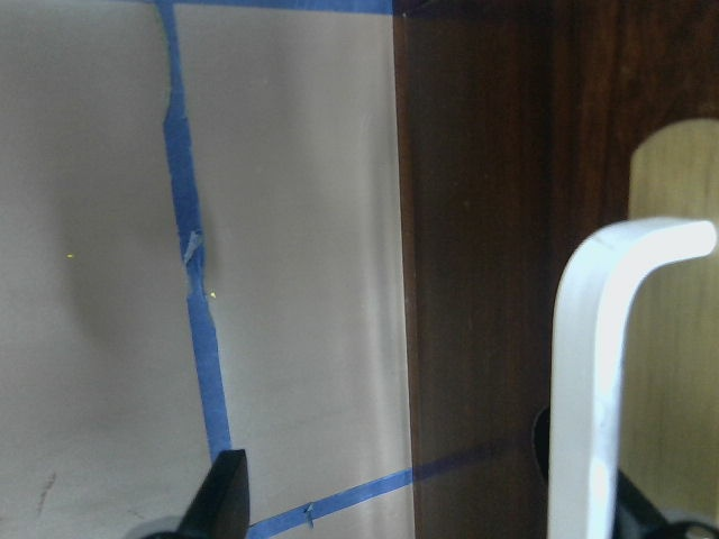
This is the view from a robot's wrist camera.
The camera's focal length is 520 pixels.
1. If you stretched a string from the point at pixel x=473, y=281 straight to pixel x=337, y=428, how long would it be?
11 cm.
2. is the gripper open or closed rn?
It looks open, with its dark fingers spread apart.
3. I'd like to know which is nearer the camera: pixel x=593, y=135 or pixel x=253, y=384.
Pixel x=593, y=135.
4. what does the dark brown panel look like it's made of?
Wood, or a wood-grain finish
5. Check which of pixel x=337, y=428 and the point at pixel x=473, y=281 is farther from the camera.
Pixel x=337, y=428.
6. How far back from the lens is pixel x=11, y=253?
19 cm.
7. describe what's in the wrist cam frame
A close view of a white curved handle in front of a gold-coloured plate on dark brown wood, next to a pale surface marked with blue tape, with dark gripper parts at the bottom edge.
